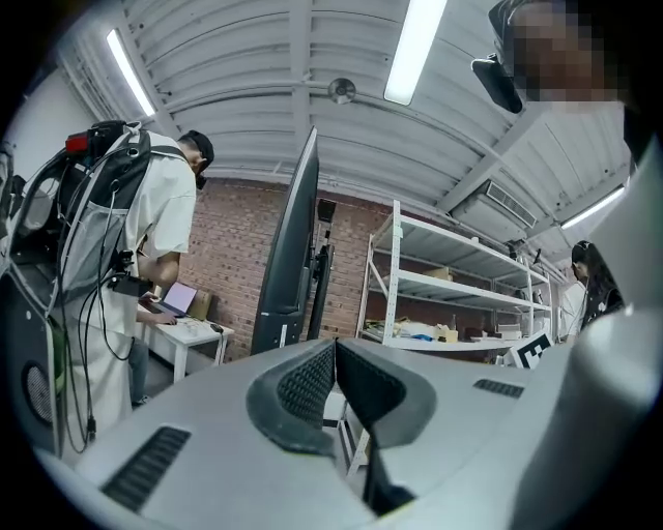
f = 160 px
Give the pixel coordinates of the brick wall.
x=229, y=248
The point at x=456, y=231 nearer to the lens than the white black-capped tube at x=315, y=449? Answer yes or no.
I'd need a view that shows the white black-capped tube, and this one doesn't.
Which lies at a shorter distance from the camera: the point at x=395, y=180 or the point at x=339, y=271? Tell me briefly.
Closer: the point at x=339, y=271
